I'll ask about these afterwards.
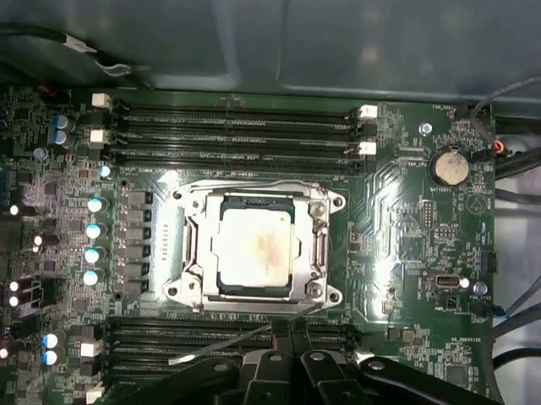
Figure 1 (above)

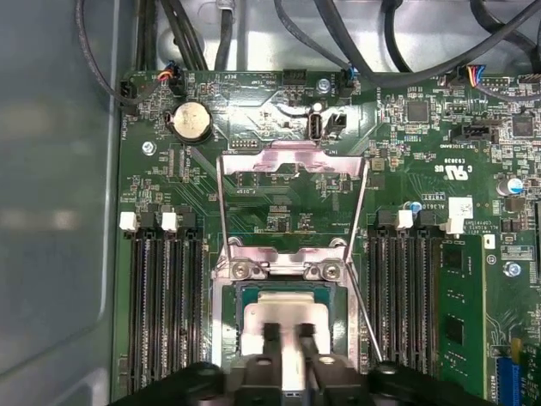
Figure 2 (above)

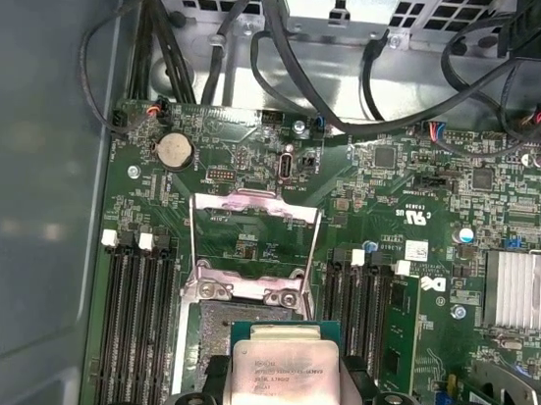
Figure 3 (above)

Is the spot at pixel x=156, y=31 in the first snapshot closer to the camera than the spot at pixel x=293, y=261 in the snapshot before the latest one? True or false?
true
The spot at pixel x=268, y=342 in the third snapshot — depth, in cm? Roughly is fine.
around 15 centimeters
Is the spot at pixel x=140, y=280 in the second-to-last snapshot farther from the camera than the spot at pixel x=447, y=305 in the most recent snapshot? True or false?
false
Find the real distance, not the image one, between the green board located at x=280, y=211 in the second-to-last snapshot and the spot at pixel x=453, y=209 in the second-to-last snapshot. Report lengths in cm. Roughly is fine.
around 9 centimeters
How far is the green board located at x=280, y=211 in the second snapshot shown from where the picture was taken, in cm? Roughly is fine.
around 18 centimeters
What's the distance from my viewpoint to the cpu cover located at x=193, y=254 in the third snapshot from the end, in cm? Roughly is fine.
around 19 centimeters
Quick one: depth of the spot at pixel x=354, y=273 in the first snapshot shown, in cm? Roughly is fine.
around 20 centimeters
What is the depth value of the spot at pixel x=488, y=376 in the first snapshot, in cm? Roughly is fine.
around 19 centimeters
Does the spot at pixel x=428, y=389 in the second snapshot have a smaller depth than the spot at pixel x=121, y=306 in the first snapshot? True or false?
true
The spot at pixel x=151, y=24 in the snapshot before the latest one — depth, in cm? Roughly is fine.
around 21 centimeters
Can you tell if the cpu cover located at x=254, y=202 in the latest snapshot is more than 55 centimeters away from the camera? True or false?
false
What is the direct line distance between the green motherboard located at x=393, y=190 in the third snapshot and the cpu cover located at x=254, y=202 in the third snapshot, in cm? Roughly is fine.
around 8 centimeters
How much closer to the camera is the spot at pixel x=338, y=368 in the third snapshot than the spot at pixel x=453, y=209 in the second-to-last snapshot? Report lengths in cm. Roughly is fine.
3 centimeters
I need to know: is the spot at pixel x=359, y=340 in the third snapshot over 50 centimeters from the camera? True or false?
false
